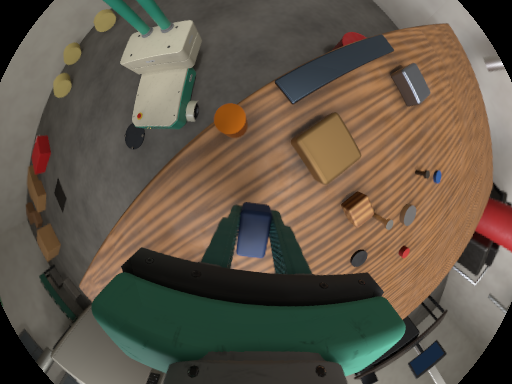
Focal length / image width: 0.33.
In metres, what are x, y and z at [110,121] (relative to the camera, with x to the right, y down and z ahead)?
(-1.275, -0.618, 0.985)

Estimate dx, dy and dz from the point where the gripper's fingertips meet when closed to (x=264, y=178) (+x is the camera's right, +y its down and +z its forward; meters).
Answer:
(0.016, -0.054, 0.089)

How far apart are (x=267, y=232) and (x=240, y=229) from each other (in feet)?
0.097

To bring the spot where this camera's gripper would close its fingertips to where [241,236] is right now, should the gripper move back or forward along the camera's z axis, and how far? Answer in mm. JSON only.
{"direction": "back", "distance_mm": 26}

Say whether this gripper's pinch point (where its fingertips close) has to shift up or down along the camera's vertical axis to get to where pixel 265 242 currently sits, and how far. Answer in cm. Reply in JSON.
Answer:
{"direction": "down", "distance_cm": 2.6}

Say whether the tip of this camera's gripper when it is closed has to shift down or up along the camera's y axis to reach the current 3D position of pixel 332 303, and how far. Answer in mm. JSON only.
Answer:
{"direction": "down", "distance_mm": 18}

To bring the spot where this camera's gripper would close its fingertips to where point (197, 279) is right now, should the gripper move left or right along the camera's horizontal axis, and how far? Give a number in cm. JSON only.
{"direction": "left", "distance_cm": 2.3}

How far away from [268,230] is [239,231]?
3.2cm

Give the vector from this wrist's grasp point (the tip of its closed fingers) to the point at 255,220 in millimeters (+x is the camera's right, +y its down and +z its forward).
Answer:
(1, 0, -31)

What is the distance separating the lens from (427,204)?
0.314 meters

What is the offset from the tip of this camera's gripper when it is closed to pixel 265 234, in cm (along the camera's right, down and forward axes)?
(1.2, 1.6, -2.6)

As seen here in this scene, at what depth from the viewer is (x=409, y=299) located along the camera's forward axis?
1.398 feet

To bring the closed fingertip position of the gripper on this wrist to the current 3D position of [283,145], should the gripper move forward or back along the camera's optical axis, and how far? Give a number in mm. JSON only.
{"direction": "forward", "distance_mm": 76}

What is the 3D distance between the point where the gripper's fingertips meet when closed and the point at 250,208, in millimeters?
28

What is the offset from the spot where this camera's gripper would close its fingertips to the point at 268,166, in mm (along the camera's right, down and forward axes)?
(23, -75, 84)

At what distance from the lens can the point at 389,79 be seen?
0.240 metres

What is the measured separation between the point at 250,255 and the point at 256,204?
0.200 feet

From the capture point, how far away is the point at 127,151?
1.056 m

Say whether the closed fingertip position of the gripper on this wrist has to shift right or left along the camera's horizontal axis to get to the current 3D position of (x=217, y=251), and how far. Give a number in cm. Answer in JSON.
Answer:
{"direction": "left", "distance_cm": 2.3}

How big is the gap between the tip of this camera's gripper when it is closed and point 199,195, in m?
0.143
